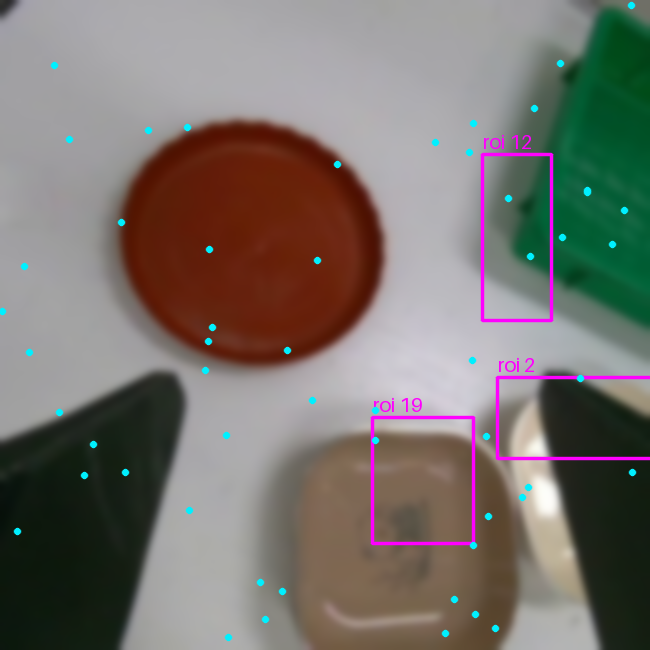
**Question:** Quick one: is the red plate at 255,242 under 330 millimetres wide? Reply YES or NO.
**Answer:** YES

